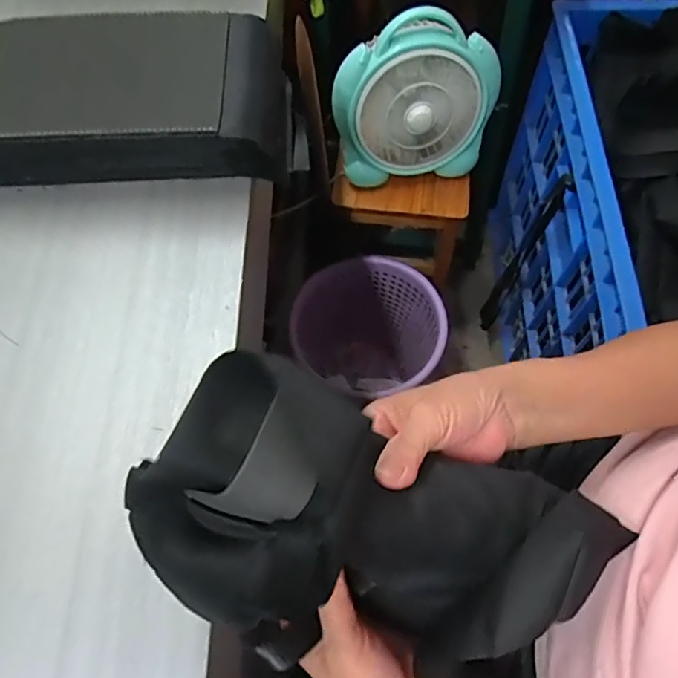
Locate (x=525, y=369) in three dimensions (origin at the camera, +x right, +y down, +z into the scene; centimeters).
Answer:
(12.8, 2.1, 37.2)

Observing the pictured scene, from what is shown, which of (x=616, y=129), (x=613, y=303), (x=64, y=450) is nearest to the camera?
(x=64, y=450)

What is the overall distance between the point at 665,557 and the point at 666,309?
0.41m

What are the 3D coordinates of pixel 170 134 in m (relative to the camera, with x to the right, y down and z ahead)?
(-0.135, -0.164, 0.437)

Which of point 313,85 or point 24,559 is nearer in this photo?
point 24,559

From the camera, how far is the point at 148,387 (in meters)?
0.42

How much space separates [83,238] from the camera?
1.598 ft

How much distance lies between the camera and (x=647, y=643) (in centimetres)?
29.2

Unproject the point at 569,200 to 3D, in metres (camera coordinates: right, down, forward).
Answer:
(0.337, -0.203, 0.792)

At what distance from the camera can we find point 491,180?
1170 mm

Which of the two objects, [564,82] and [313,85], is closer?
[313,85]

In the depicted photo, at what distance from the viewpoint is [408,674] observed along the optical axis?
0.33 meters

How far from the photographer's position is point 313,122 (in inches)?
29.89

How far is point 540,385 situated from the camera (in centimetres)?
36.5

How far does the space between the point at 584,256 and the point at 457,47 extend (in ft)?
1.08

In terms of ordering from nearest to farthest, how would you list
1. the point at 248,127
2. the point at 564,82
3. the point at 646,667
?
the point at 646,667
the point at 248,127
the point at 564,82

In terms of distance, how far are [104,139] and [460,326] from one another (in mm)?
921

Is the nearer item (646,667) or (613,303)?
(646,667)

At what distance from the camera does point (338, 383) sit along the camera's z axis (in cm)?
119.7

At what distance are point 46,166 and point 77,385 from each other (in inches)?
7.95

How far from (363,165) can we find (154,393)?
568mm

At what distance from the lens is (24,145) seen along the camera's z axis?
0.45m

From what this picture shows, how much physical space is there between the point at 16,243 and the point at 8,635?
0.32 metres
